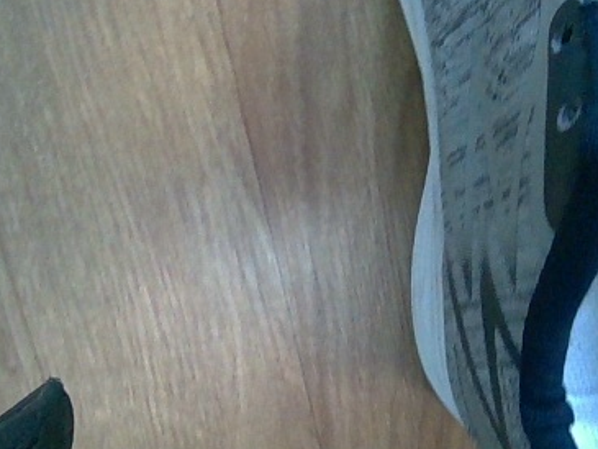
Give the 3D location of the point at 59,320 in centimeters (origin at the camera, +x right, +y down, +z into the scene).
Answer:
(-9.3, 3.7, 24.9)

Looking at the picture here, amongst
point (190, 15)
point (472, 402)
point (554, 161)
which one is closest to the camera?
point (554, 161)

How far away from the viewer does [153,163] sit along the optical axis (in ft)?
0.76

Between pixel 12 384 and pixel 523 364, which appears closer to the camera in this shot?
pixel 523 364

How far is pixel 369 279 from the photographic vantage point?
23.0cm

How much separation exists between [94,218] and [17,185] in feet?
0.10

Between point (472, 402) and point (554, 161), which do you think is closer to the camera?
point (554, 161)

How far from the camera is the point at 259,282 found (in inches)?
9.28

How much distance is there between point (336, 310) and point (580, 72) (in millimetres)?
146

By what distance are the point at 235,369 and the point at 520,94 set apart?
16.0 centimetres

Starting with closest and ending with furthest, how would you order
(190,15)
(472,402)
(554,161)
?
(554,161) → (472,402) → (190,15)

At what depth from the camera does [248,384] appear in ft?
0.80

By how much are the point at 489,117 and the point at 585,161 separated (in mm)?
38

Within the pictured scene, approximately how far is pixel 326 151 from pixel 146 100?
6.5 centimetres

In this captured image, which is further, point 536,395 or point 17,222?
point 17,222

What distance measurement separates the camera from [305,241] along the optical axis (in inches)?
9.06

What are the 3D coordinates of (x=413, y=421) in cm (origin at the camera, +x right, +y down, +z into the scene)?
(4.2, 7.3, 23.9)

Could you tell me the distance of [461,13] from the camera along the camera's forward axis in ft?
0.49

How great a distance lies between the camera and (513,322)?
12.3cm

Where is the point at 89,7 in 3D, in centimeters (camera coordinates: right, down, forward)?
(-7.1, -7.4, 22.4)

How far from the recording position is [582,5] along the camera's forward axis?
0.10 meters

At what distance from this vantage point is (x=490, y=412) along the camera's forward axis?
13.7 centimetres
